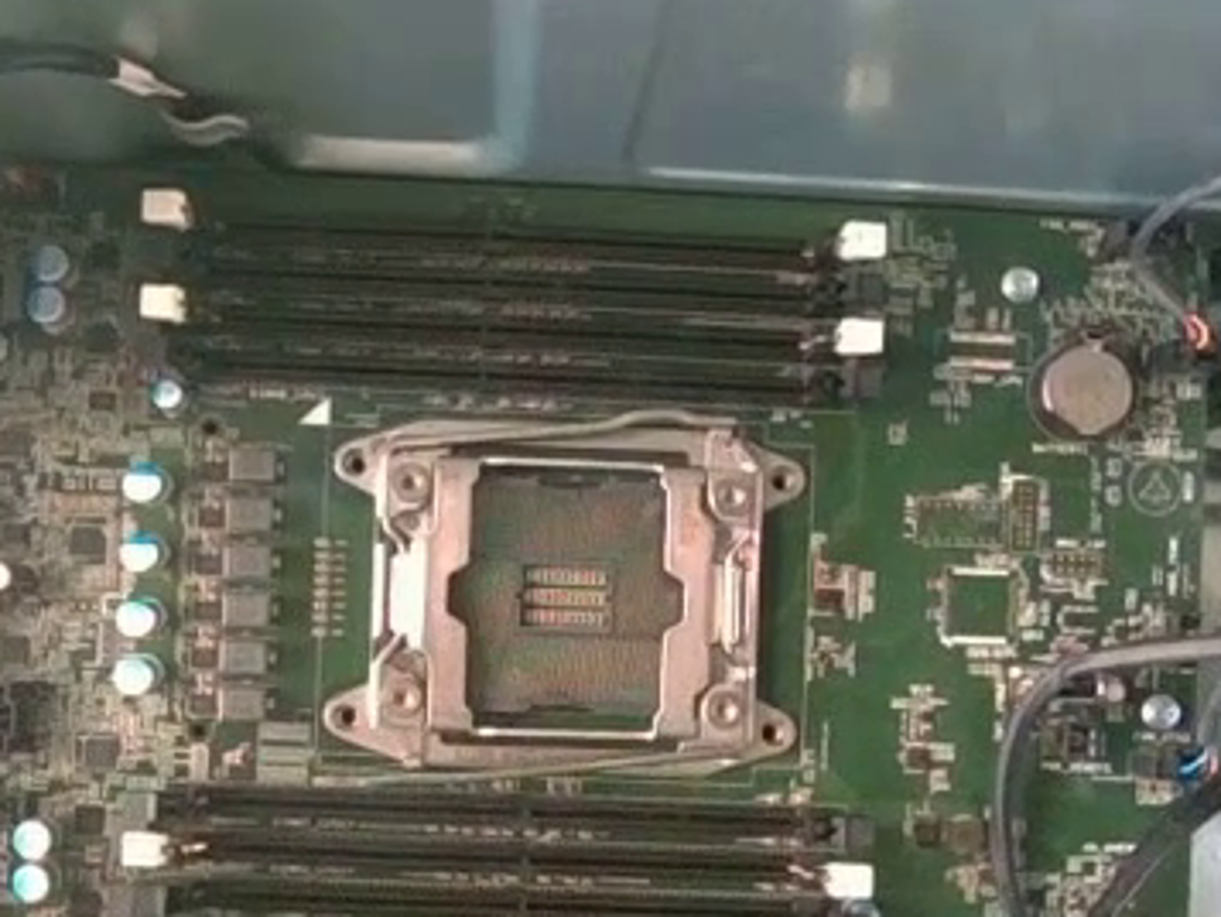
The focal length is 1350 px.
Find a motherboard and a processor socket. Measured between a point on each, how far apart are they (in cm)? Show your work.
Motherboard: pixel (477, 624), depth ≈ 29.6 cm
Processor socket: pixel (566, 573), depth ≈ 29.7 cm
Gap in the image plane ≈ 2.3 cm
Depth gap = 29.7 − 29.6 = 0.1 cm
Distance = √(gap in the image plane² + depth gap²) = √(2.3² + 0.1²) = 2.3 cm
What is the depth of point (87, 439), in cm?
29.8
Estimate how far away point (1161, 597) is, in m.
0.304
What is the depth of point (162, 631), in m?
0.297
